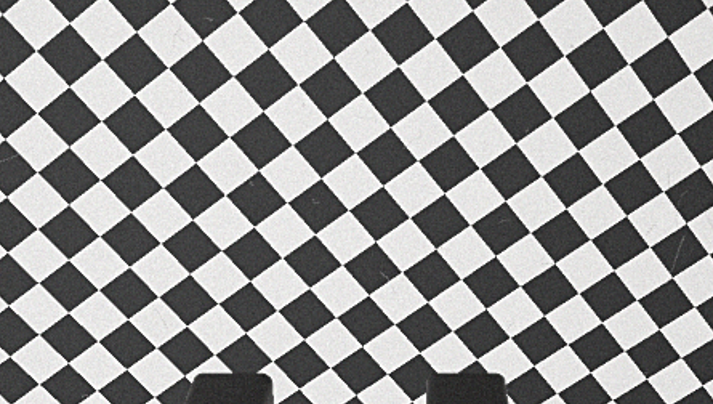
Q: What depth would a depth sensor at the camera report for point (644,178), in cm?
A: 25.0 cm.
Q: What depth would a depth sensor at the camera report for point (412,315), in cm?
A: 26.8 cm.
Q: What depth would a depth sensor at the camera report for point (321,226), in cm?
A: 26.0 cm.
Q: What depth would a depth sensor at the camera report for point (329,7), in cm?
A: 23.9 cm.
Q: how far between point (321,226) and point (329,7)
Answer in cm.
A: 5.4 cm or so.
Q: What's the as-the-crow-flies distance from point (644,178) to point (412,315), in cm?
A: It's about 6.7 cm.
